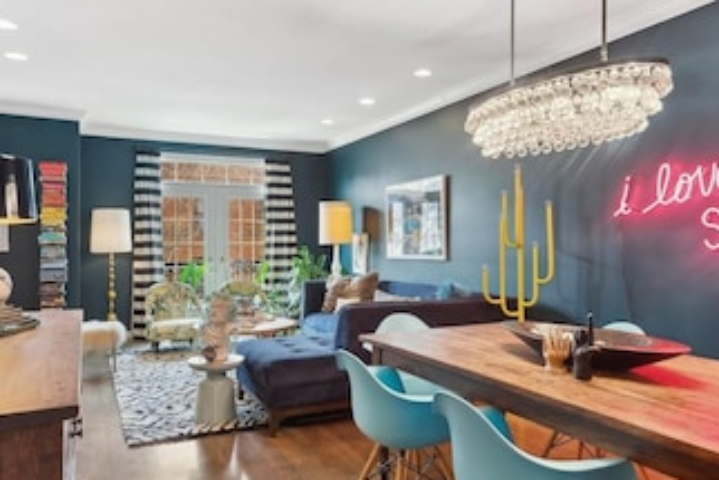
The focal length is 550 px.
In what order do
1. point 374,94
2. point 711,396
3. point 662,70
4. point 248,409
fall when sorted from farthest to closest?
1. point 374,94
2. point 248,409
3. point 662,70
4. point 711,396

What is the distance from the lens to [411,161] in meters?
5.97

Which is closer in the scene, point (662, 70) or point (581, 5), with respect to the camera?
point (662, 70)

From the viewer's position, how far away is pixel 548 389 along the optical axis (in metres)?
1.71

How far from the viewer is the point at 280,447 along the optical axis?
330cm

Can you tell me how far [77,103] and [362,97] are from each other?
2912 mm

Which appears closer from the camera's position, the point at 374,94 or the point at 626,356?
the point at 626,356

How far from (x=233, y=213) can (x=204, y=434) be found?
4559mm

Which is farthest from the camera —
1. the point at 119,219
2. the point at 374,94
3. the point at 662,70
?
the point at 119,219

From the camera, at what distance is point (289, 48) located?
161 inches

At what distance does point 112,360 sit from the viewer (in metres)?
5.30

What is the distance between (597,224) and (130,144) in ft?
18.9

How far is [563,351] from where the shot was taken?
6.42 feet

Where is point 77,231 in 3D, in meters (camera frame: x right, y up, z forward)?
(-3.01, 0.07, 6.16)

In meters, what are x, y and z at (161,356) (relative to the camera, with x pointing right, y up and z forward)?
(-2.12, -1.28, 6.07)

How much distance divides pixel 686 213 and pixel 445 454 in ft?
6.49

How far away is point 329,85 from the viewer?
5.07 metres

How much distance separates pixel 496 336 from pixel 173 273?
18.3 feet

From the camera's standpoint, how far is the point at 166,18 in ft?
11.9

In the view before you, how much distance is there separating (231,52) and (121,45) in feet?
2.47

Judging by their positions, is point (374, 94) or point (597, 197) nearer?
point (597, 197)

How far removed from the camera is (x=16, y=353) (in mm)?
1625

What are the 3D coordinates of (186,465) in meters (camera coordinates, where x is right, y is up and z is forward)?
(-0.94, -1.25, 3.04)
